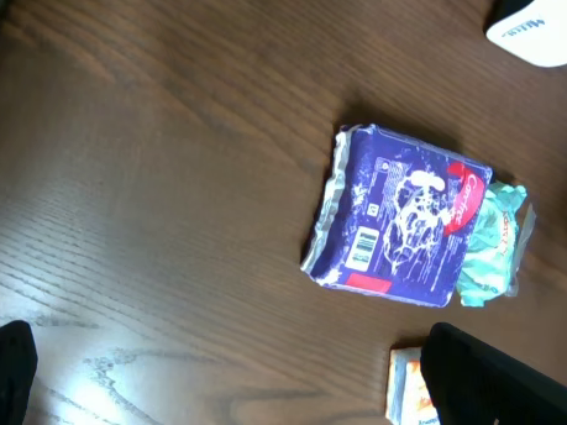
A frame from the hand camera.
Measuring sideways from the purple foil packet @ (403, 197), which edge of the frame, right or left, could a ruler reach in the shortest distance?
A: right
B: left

A

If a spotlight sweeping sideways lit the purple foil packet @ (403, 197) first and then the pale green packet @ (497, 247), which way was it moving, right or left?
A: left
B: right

B

